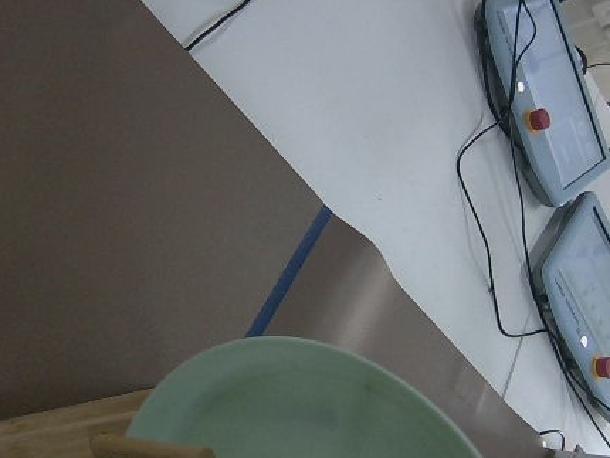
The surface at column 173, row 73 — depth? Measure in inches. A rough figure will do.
Around 17 inches

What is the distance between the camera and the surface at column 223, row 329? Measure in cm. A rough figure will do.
Around 43 centimeters

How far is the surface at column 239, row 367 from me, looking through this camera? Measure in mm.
Around 261 millimeters

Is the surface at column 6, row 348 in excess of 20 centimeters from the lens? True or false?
True

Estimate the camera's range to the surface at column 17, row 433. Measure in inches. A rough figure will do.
Around 11 inches

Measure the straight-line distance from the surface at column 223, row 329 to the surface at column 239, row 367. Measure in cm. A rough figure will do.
Around 17 centimeters

